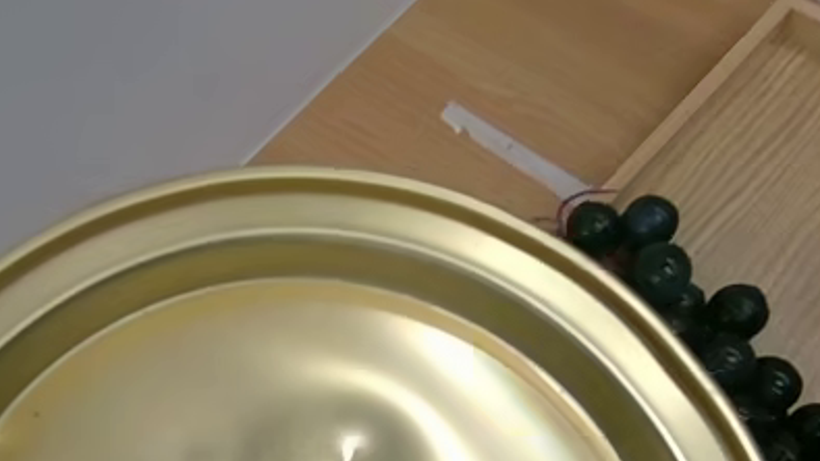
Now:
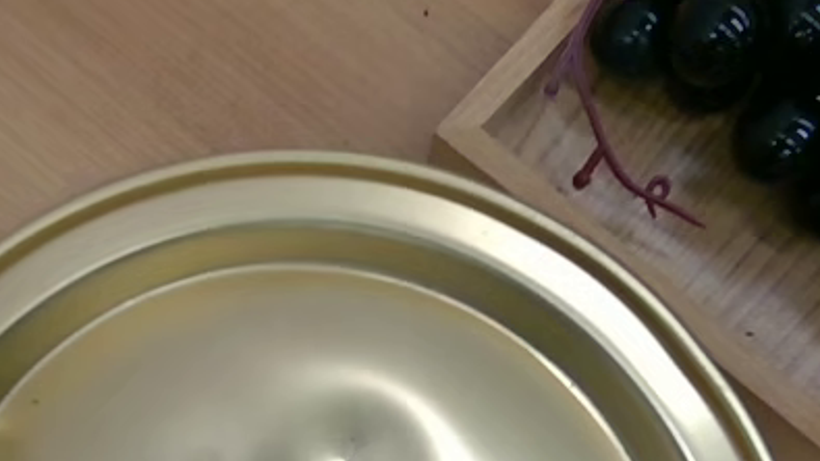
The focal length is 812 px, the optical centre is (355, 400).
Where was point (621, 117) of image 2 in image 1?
hidden
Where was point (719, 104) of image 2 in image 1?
hidden
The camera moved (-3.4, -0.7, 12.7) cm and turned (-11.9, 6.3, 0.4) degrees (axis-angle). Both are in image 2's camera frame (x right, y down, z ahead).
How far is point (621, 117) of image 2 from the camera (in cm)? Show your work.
Same point in image 1: hidden, so can't triangulate
Estimated depth: about 20.7 cm
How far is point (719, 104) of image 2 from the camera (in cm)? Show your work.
Same point in image 1: hidden, so can't triangulate
Estimated depth: about 19.3 cm
